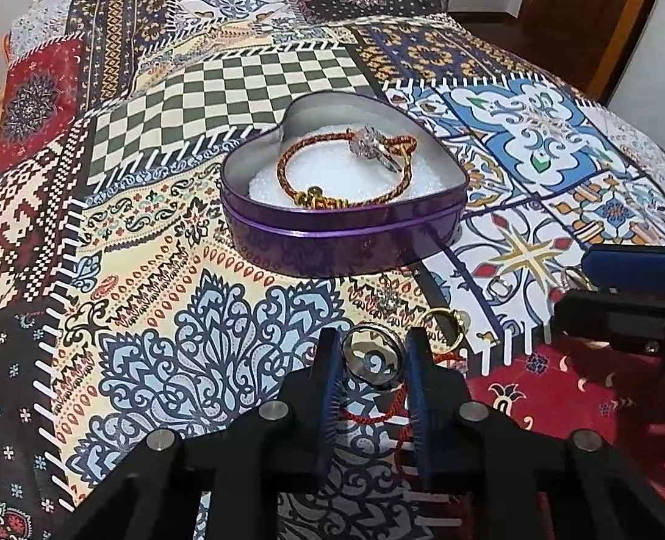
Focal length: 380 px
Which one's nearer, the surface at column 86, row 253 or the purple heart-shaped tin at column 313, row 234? The purple heart-shaped tin at column 313, row 234.
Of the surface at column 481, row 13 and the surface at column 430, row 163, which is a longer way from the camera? The surface at column 481, row 13 lies farther out.
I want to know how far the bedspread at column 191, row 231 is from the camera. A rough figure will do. Approximately 17 centimetres.
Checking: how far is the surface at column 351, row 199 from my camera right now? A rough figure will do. 15 centimetres from the camera.
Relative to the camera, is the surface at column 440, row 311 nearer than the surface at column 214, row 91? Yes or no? Yes
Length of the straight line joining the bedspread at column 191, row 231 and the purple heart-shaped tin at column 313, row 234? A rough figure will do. Roughly 7 centimetres in a straight line.
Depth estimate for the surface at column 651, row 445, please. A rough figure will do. Roughly 9 centimetres from the viewpoint.
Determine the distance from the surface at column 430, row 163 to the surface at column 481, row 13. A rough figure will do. About 217 centimetres apart.
